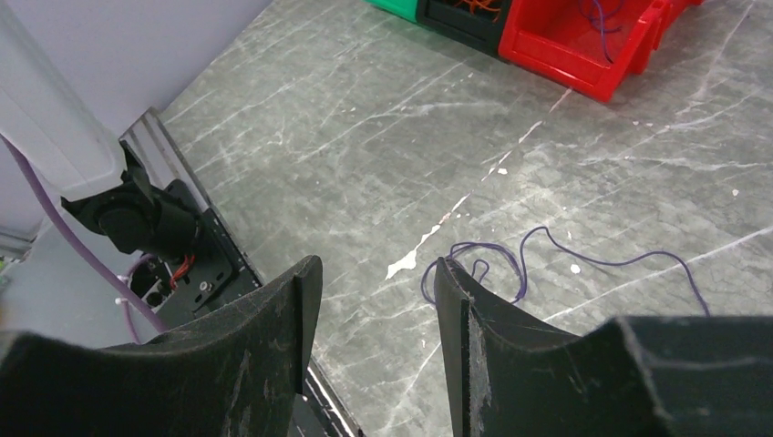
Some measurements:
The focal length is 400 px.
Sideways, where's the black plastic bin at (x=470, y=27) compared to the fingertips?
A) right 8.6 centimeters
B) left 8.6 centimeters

A)

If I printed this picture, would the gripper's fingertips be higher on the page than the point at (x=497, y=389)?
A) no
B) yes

B)

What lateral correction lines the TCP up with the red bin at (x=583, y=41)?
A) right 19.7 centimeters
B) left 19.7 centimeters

A)

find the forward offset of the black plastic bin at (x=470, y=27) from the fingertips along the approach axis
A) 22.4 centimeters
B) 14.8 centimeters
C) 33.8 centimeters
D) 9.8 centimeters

C)

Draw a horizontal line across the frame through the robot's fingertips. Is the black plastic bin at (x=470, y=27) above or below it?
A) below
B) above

B)

